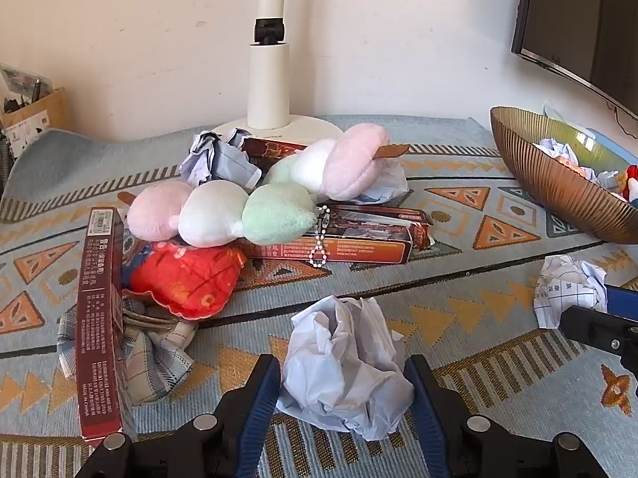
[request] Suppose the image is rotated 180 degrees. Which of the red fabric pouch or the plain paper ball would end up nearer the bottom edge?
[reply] the red fabric pouch
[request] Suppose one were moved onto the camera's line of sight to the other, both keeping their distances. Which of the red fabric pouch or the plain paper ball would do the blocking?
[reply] the plain paper ball
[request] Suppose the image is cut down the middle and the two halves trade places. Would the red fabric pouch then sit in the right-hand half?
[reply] yes
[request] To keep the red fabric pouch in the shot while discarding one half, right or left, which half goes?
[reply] right
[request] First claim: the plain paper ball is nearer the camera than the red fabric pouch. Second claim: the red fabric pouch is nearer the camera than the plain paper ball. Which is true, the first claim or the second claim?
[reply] the first claim
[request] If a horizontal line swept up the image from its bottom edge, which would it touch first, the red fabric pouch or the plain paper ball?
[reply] the plain paper ball
